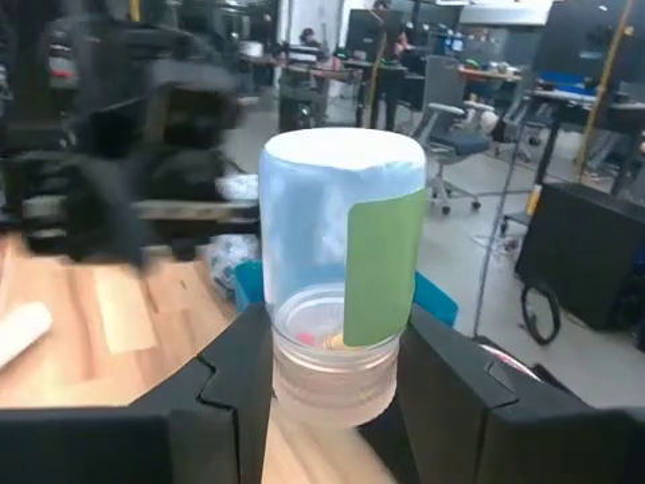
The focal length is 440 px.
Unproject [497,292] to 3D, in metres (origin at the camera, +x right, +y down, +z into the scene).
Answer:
(0.931, 0.269, 2.385)

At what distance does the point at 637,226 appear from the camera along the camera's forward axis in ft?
6.352

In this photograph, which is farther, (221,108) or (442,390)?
(221,108)

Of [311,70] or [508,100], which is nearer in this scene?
[508,100]

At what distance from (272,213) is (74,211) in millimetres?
186

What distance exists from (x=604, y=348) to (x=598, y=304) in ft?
0.673

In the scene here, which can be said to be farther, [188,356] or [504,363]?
[188,356]

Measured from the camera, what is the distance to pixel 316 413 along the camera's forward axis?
4.02 inches

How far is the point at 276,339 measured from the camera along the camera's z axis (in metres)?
0.098

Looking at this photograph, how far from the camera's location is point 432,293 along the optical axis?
16.93 inches

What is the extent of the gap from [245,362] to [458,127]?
3.882 m

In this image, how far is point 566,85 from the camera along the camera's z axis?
283.0cm

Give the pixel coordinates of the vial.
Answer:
[339,269]

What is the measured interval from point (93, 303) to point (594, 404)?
184.0cm

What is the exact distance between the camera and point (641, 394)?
1.762 metres

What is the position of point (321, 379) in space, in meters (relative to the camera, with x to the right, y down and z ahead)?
(0.000, 0.030, 0.096)

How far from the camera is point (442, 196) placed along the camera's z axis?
3.650m

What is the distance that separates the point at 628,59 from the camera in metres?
2.350
